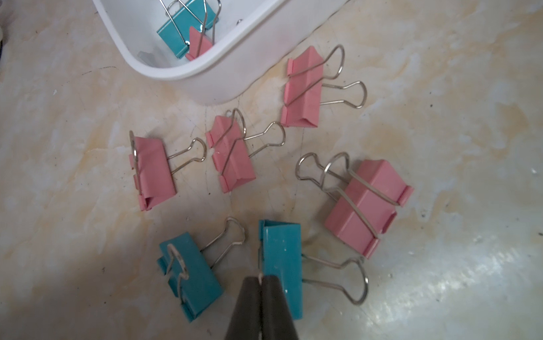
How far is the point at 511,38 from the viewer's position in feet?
0.499

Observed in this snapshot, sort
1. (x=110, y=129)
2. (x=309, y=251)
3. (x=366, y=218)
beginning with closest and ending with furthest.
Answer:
(x=366, y=218), (x=309, y=251), (x=110, y=129)

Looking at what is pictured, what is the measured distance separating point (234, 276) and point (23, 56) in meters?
0.369

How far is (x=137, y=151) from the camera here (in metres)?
0.170

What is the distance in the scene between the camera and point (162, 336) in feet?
0.554

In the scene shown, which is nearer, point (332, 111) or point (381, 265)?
point (381, 265)

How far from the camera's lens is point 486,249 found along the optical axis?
138 mm

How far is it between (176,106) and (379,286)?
205 mm

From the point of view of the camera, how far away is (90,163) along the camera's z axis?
0.210m

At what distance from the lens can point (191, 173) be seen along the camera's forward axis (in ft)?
0.609

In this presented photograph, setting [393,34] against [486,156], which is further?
[393,34]

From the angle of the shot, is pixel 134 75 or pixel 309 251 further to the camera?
pixel 134 75

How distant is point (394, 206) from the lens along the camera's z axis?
145 millimetres

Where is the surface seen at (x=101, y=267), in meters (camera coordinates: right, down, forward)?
(-0.150, 0.080, 0.189)

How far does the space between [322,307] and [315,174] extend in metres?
0.082

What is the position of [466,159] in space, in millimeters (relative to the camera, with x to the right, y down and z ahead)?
(121, -6, 147)

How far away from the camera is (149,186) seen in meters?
0.166

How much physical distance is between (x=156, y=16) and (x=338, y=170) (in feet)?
0.727

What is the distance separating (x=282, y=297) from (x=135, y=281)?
16.3 centimetres

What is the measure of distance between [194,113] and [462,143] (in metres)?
0.197

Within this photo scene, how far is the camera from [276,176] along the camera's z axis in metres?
0.170

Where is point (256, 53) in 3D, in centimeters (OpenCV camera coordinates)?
(-1.1, -7.5, 15.1)

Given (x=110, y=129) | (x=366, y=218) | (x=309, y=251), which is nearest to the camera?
(x=366, y=218)
